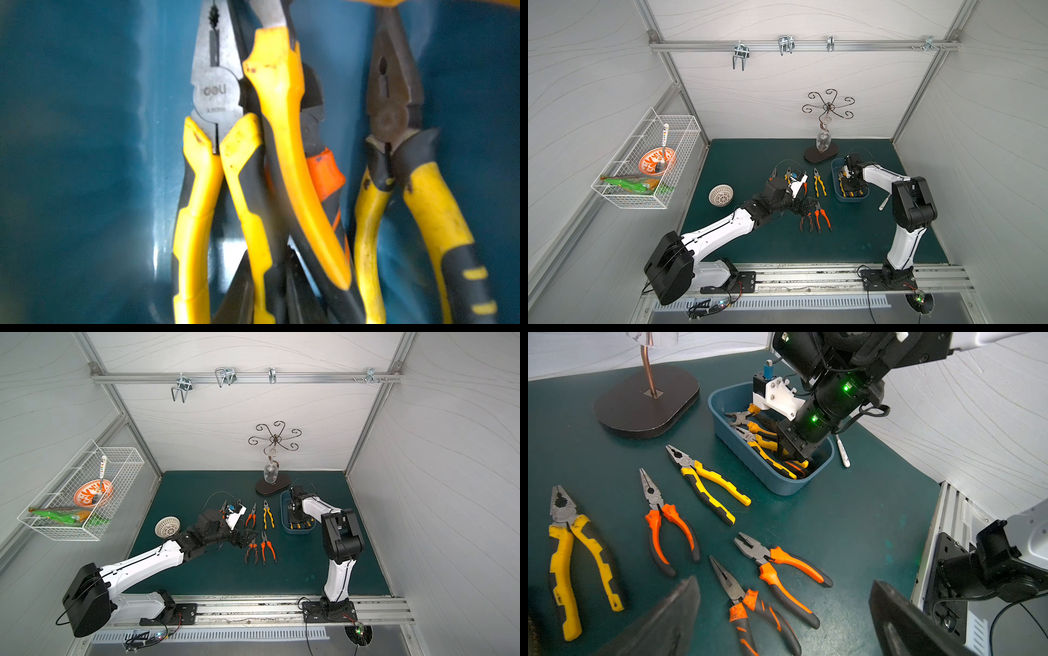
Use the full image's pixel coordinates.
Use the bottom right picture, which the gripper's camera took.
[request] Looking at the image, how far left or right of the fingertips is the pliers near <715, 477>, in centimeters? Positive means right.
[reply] -11.8
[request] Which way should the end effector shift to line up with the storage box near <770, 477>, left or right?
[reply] left
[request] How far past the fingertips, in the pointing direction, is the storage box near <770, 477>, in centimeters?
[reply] 22.2
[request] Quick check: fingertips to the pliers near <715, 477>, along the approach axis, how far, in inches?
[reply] 8.8
